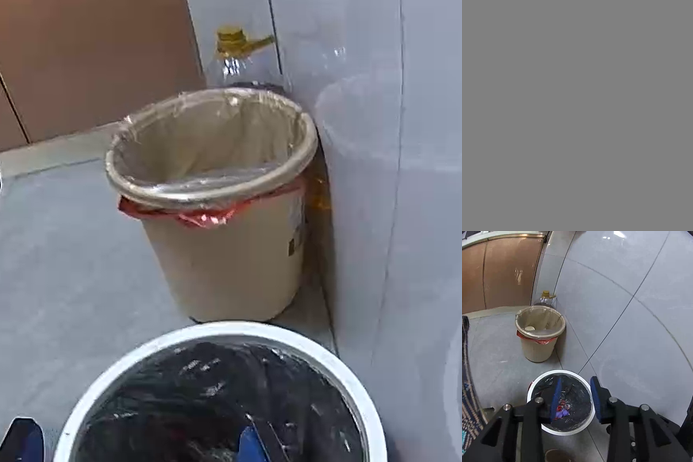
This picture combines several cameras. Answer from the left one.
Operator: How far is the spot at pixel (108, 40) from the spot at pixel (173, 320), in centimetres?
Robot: ~60.8 cm
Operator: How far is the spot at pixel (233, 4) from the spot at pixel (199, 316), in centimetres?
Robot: ~51.9 cm
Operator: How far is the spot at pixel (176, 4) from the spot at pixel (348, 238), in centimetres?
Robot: ~66.1 cm
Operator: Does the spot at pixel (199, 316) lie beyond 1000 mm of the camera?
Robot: No
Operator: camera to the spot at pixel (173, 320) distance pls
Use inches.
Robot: 29.4 in, roughly.
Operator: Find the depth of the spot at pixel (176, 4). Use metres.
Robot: 0.924 m or so.
